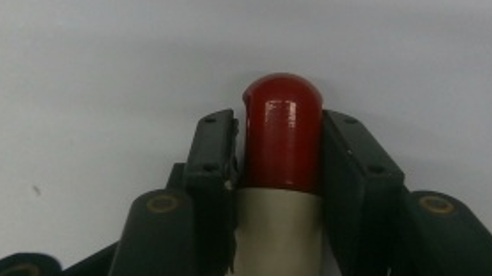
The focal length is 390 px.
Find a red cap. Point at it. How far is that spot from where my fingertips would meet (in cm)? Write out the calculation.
Where the fingertips would meet: at (268, 146), depth ≈ 11.2 cm
Red cap: at (282, 98), depth ≈ 8.4 cm
Ahead = object depth - fingertip depth = 8.4 - 11.2 = -2.8 cm
Right of the fingertips ≈ 0.1 cm
Down from the fingertips ≈ -1.2 cm
Straight-line distance = √(ahead² + right² + down²) = √((-2.8)² + 0.1² + (-1.2)²) = 3.0 cm
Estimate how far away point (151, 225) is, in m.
0.063
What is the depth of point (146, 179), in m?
0.113
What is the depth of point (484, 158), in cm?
11.0
